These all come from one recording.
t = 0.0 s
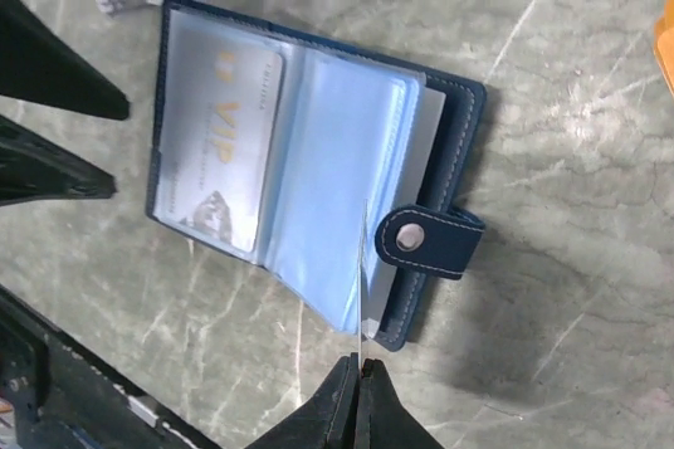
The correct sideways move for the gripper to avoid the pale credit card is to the right.
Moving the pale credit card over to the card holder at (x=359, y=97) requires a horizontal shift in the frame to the right.
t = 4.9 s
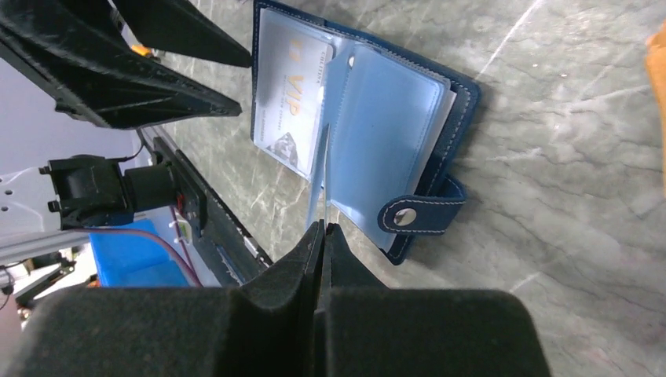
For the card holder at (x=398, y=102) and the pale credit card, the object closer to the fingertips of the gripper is the card holder.
